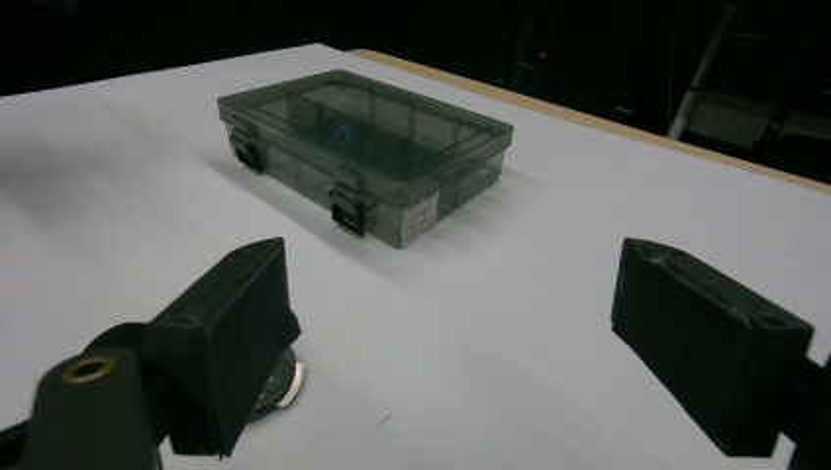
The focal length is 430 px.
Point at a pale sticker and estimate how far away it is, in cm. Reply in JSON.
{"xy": [422, 212], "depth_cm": 26.9}
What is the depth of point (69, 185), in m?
0.312
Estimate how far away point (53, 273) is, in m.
0.239
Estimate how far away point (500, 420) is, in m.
0.182
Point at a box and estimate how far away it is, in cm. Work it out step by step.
Location: (391, 155)
Opposite edges: (219, 110), (476, 193)
Span in pixels = √((476 − 219)² + (193 − 110)²) = 270 px
Actual span ≈ 21.1 cm
Depth = focal length × actual span / span in pixels = 430 × 21.1 / 270 = 33.6 cm
